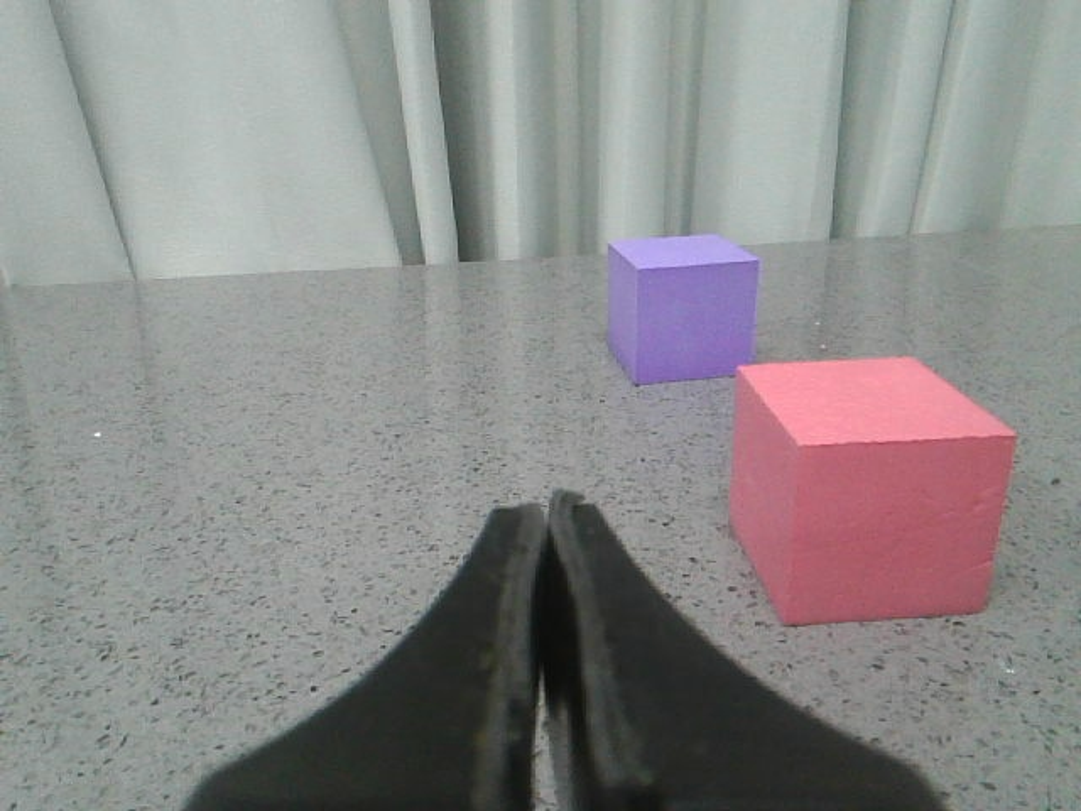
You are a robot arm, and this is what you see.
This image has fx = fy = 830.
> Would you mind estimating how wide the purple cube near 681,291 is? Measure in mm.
77 mm
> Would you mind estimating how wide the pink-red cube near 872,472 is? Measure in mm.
85 mm
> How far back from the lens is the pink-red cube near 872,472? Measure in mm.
About 225 mm from the camera.
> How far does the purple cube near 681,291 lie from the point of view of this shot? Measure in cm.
Roughly 39.6 cm from the viewpoint.
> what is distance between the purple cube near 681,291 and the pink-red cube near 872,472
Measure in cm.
It comes to 18.4 cm.
